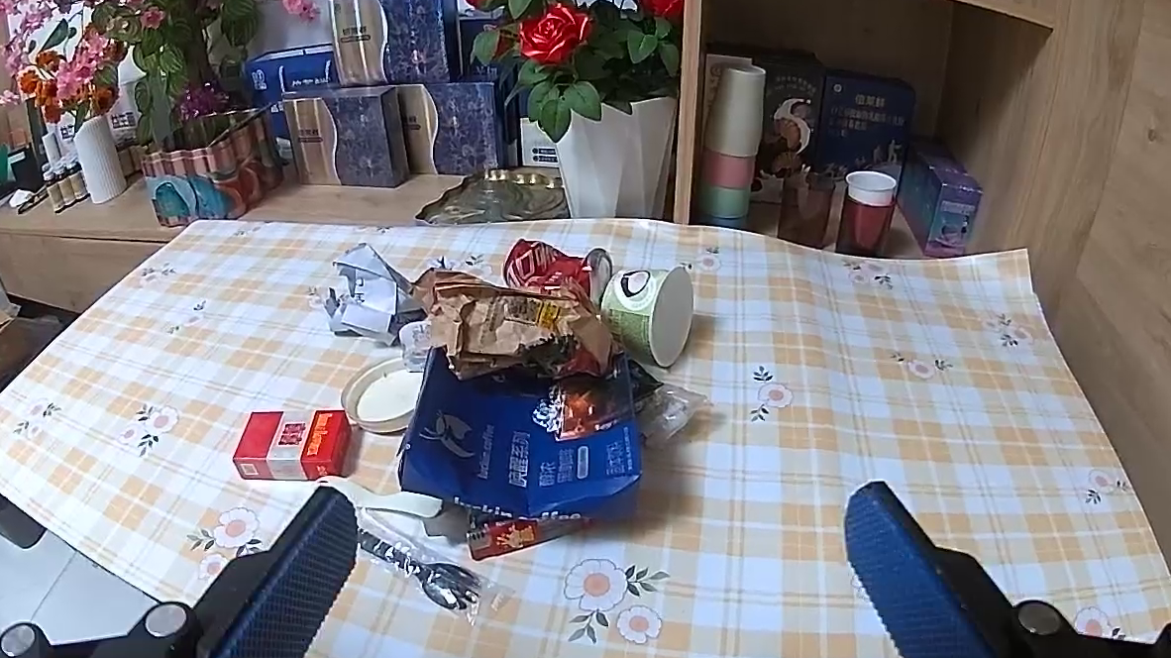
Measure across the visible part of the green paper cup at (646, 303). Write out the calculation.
Physical size ≈ 8.1 cm
Opposite edges: (644, 269), (652, 366)
Size in pixels = √((652 − 644)² + (366 − 269)²) = 97 px
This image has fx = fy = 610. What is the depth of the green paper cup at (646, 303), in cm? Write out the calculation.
Depth = focal length × physical size ÷ size in pixels = 610 × 8.1 ÷ 97 = 50.9 cm
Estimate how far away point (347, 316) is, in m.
0.520
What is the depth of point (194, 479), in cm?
40.4
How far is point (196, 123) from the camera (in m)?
0.943
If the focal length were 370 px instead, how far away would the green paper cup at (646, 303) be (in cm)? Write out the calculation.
Depth = focal length × physical size ÷ size in pixels = 370 × 8.1 ÷ 97 = 30.9 cm
